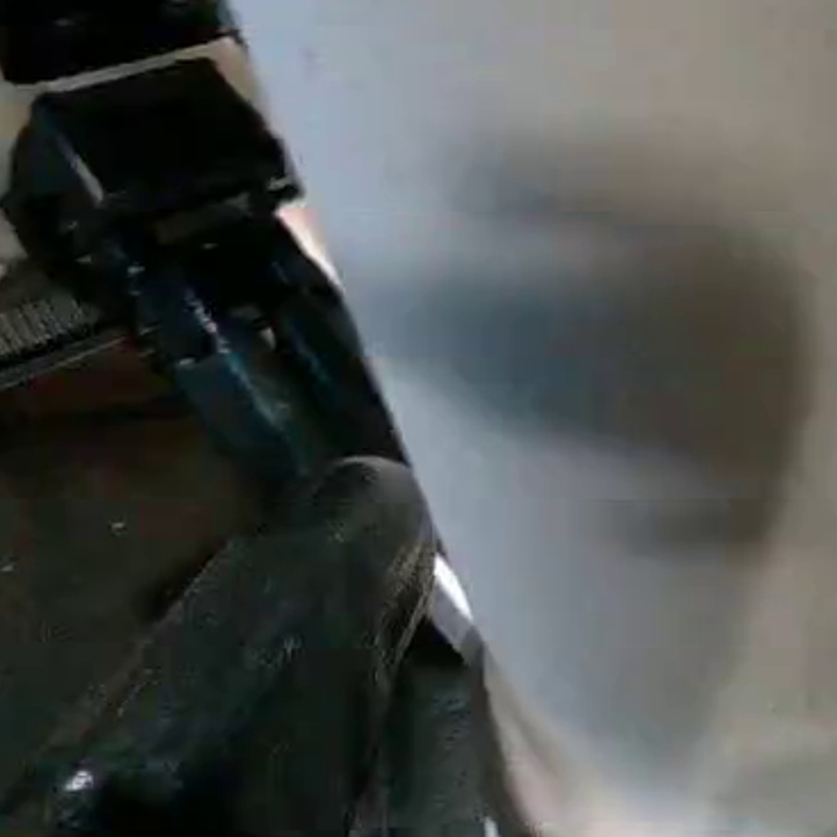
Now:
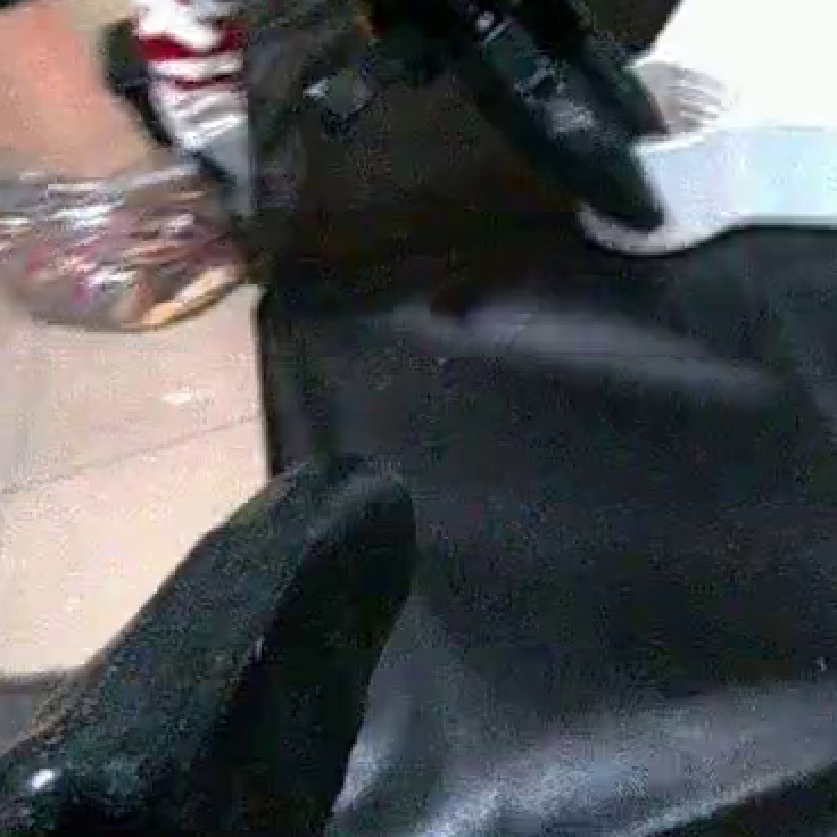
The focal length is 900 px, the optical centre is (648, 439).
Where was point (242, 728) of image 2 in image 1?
on the gripper
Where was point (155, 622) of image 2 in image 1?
on the gripper
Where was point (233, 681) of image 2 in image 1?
on the gripper
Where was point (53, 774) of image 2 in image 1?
on the gripper
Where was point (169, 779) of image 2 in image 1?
on the gripper
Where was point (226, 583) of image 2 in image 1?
on the gripper
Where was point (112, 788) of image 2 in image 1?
on the gripper
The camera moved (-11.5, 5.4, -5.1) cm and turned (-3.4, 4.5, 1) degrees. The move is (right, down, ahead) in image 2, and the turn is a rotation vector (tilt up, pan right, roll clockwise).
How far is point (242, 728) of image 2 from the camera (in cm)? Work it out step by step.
Match in image 1: it moves with the camera, so can't triangulate
Estimated depth ≈ 6.5 cm
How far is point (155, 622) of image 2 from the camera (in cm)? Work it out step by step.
Match in image 1: it moves with the camera, so can't triangulate
Estimated depth ≈ 6.9 cm
